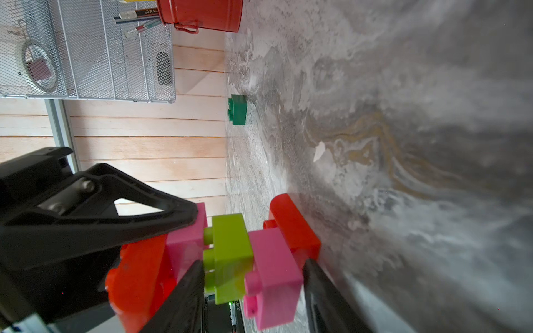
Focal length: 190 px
Can you tell me the distance from the gripper's fingers to the small lego assembly seen at (237, 103)? No need to be exact.
8 inches
Operator question: is the lime green brick seen at (228, 260) to the gripper's left in this view?
Yes
